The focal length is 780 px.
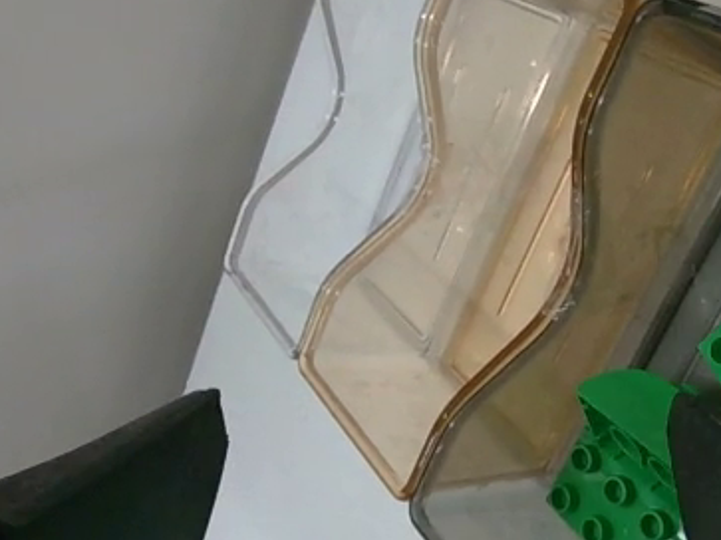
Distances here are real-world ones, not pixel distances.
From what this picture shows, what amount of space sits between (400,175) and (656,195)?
163 millimetres

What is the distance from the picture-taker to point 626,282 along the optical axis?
225 mm

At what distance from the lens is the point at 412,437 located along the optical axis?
265 millimetres

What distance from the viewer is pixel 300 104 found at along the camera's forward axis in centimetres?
45.2

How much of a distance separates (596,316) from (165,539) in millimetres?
145

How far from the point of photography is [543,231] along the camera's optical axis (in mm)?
285

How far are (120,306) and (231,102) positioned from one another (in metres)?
0.159

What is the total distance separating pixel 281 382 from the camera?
434mm

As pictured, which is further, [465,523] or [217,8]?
[217,8]

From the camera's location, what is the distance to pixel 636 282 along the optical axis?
0.743ft

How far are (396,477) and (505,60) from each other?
0.149 meters

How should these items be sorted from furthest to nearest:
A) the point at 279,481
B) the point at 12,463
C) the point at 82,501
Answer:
the point at 12,463 > the point at 279,481 > the point at 82,501

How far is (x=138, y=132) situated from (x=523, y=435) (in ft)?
1.167

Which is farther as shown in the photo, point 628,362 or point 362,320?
point 362,320

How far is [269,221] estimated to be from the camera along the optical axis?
0.466 meters

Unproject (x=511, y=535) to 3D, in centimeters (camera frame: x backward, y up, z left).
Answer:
(-22.9, -8.0, -4.6)

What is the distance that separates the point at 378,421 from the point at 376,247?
0.062m

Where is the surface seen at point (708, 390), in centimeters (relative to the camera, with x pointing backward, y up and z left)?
(-21.9, -3.6, -10.3)

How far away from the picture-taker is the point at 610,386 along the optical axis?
0.708 feet

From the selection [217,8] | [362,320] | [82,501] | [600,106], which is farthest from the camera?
[217,8]

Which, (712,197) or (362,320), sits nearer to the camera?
(712,197)

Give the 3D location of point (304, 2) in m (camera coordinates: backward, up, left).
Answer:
(-0.508, 0.167, 0.033)

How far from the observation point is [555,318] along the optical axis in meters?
0.220
